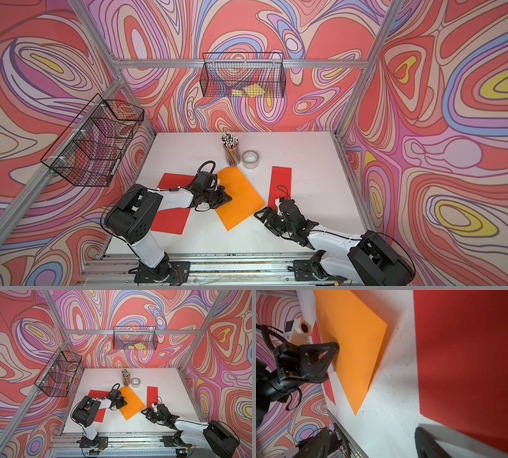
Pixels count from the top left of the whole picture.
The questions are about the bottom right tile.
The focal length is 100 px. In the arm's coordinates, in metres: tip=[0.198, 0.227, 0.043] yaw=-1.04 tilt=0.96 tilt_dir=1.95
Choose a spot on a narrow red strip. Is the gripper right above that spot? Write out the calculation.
Narrow red strip: at (470, 354)
Where the gripper would land: (399, 417)
Error right in the picture ≈ 0.044 m
Error up in the picture ≈ 0.071 m
Picture right, in the arm's axes = (cos(yaw), sin(yaw)) = (cos(-1.04), sin(-1.04)) = (0.506, -0.862)
Picture up, in the arm's axes = (-sin(yaw), cos(yaw)) = (0.862, 0.506)
Move = error right * picture right + error up * picture up = 0.044 * (0.506, -0.862) + 0.071 * (0.862, 0.506) = (0.083, -0.002) m
Target = tip + move = (0.198, 0.227) + (0.083, -0.002) = (0.281, 0.225) m
Distance to move = sqrt(0.083^2 + (-0.002)^2) = 0.083 m
Lined up (within 0.02 m)? 0.083 >= 0.02, so no
